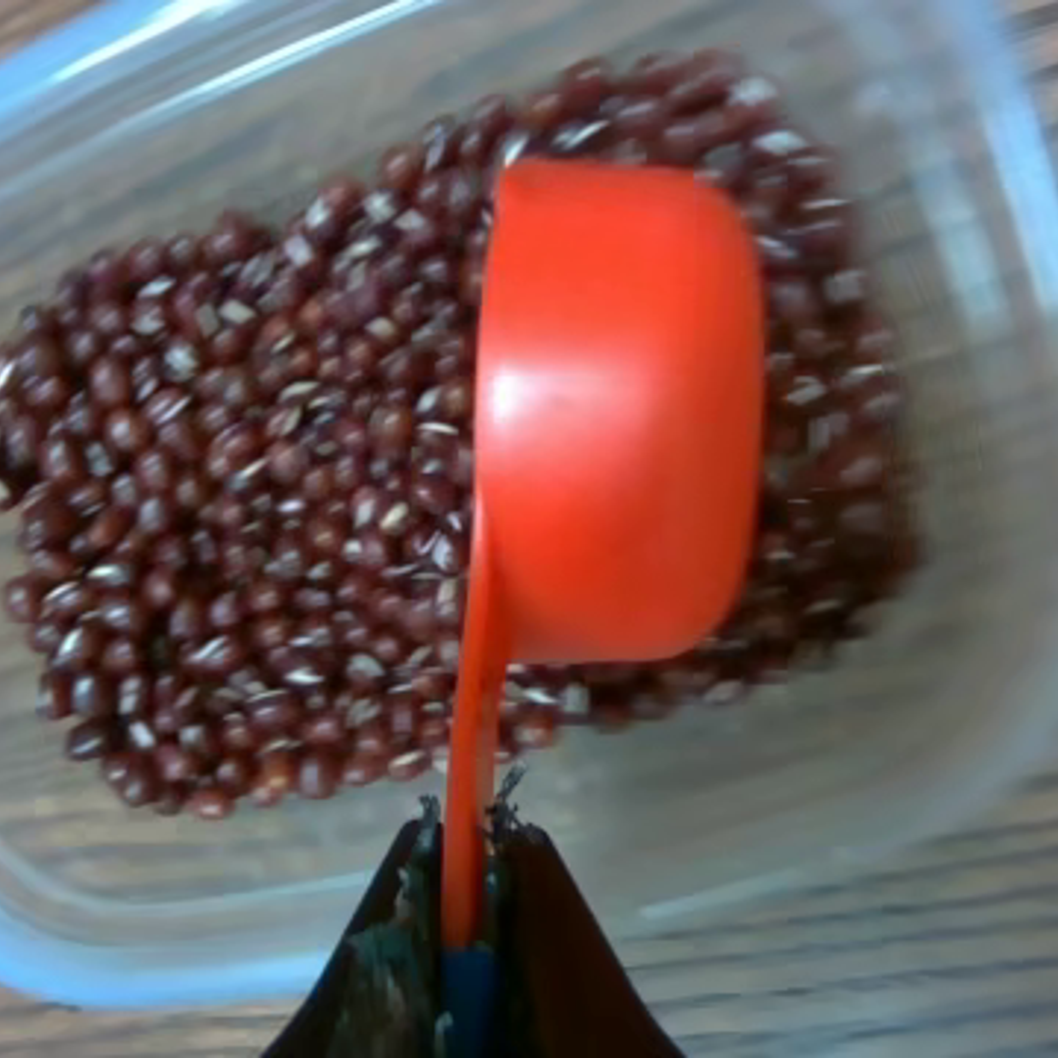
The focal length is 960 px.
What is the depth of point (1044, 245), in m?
0.158
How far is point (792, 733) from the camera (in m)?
0.169
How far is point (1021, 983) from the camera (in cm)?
16.3
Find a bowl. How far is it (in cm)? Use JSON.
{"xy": [189, 107], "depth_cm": 19.0}
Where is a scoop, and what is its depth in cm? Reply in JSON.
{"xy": [618, 392], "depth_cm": 9.3}
